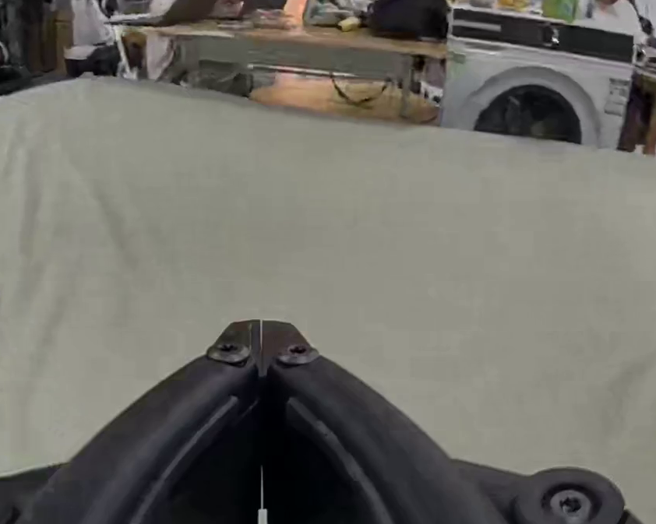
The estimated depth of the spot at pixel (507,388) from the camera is 13.8 inches.
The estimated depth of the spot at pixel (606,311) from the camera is 17.0 inches.
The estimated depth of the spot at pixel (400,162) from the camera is 30.5 inches.
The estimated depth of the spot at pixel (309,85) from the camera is 74.0 inches.
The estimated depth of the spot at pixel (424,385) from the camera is 13.8 inches.
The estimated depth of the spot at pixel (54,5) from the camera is 137.6 inches.
